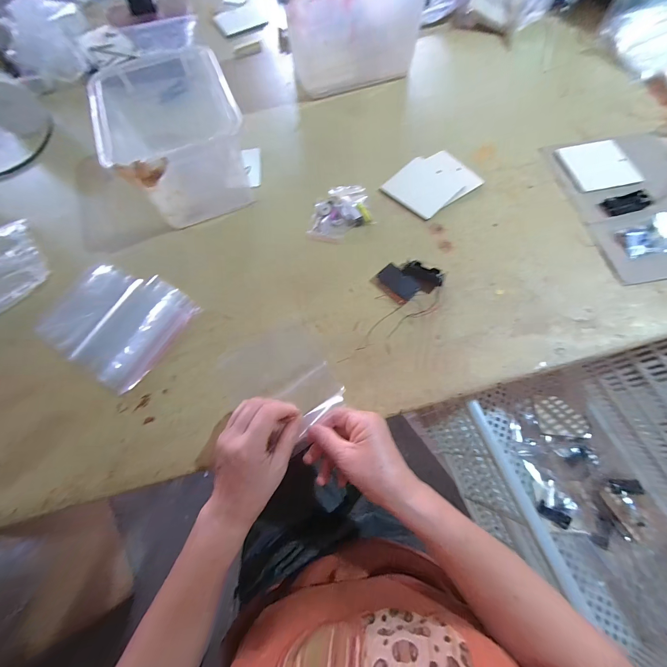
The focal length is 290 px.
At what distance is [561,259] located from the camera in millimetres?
417

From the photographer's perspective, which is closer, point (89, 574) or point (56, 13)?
point (56, 13)

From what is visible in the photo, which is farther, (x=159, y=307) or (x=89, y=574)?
(x=89, y=574)

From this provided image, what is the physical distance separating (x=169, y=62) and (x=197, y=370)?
49.6cm

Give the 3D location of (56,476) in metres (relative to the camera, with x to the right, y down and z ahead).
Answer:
(-0.322, 0.166, 0.334)

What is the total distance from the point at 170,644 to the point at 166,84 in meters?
0.729

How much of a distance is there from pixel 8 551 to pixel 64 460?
0.430 m

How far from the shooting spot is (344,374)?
0.370 meters

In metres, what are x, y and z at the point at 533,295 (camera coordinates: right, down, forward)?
(0.279, -0.053, 0.401)

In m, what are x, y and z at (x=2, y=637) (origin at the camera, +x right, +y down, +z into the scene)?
(-0.607, 0.558, 0.528)

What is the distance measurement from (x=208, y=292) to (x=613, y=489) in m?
0.931

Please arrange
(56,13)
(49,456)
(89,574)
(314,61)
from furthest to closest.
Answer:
(89,574)
(56,13)
(314,61)
(49,456)

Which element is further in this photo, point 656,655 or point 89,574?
point 89,574

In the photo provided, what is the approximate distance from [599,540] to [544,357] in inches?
22.01

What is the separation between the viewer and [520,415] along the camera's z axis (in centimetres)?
72.8

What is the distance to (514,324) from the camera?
0.387 m

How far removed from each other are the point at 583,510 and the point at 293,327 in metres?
0.752

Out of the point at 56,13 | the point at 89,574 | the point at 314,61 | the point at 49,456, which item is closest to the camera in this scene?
the point at 49,456

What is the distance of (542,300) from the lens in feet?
1.305

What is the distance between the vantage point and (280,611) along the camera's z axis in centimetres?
30.1

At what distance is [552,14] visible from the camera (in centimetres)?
64.6

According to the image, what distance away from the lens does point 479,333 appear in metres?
0.384

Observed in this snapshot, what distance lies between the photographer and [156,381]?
1.221 feet
